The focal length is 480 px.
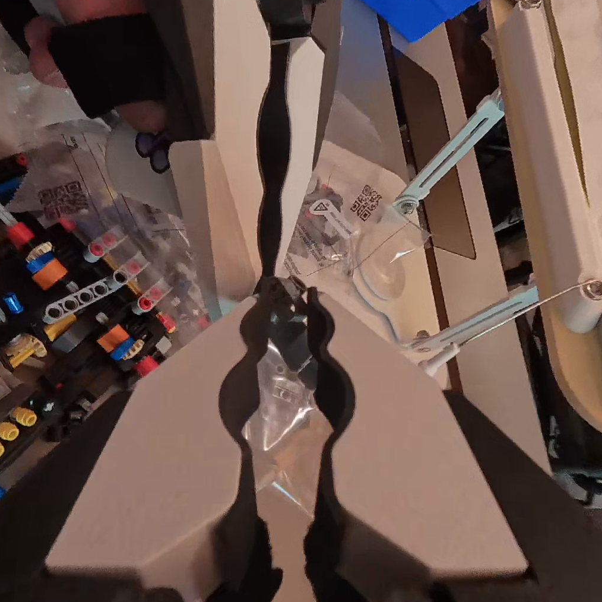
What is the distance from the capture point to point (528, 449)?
0.52 metres

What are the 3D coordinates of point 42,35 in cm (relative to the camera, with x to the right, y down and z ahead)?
(-8.3, -8.3, 16.0)

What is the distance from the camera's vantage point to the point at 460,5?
0.58 metres

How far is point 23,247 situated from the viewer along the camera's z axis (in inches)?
8.38

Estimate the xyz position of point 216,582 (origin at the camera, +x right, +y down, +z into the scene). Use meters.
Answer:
(-0.013, 0.044, 0.070)

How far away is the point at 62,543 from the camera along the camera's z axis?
0.06m

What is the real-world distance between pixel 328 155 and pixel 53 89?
0.809ft

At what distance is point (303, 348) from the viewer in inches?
5.88

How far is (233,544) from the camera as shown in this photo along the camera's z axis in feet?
0.22

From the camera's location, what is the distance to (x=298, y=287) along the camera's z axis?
0.15 meters

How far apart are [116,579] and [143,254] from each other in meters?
0.20

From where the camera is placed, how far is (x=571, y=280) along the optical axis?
0.25 metres

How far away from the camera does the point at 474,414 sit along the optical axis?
0.09m

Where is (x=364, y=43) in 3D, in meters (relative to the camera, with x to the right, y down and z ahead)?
(0.067, -0.274, 0.550)
